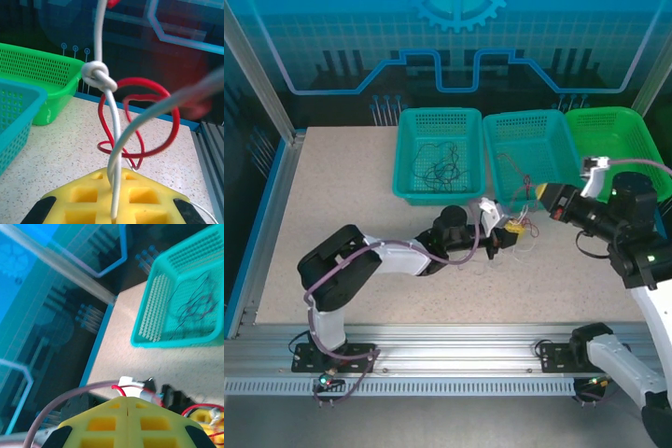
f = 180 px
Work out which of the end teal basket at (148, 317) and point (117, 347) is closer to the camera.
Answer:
the end teal basket at (148, 317)
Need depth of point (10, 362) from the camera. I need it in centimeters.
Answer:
74.9 cm
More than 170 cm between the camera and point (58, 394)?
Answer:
no
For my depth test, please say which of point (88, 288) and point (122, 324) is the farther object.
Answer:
point (88, 288)
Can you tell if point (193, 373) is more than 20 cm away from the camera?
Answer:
yes
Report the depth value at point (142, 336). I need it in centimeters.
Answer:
54.4 cm
